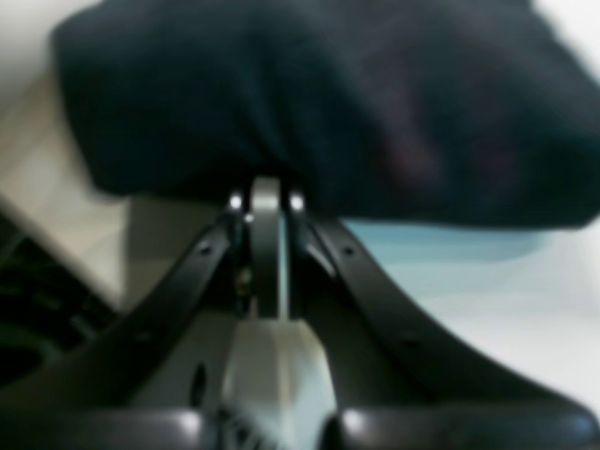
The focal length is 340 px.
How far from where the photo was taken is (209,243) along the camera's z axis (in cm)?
8.3

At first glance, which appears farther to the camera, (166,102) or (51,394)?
(166,102)

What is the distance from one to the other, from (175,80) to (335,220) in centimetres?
6.7

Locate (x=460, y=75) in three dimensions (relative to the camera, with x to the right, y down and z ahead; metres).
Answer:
(0.051, -0.048, 0.113)

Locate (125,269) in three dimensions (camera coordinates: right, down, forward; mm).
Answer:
(-71, 18, 136)

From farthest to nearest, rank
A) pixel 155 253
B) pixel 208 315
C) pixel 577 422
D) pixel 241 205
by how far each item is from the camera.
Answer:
pixel 155 253, pixel 241 205, pixel 208 315, pixel 577 422

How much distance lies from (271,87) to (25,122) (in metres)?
0.142

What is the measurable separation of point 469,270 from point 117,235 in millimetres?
143

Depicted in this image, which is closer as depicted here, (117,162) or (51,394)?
(51,394)

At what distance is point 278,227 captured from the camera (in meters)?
0.094

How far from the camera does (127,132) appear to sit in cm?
11.1

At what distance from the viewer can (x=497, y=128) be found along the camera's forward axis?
111 mm

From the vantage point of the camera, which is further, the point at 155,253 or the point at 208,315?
the point at 155,253

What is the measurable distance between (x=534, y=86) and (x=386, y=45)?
4.7 centimetres

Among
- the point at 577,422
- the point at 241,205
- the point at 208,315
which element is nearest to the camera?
the point at 577,422

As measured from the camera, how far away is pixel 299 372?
0.396 feet

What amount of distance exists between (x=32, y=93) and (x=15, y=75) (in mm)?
19

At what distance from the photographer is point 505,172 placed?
0.110 meters

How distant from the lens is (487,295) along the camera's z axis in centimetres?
13.3

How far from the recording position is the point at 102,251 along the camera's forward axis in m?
0.139

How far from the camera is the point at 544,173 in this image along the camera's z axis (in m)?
0.109

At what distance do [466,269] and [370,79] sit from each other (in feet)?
0.264

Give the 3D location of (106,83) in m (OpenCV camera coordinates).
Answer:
(-0.063, -0.046, 0.108)
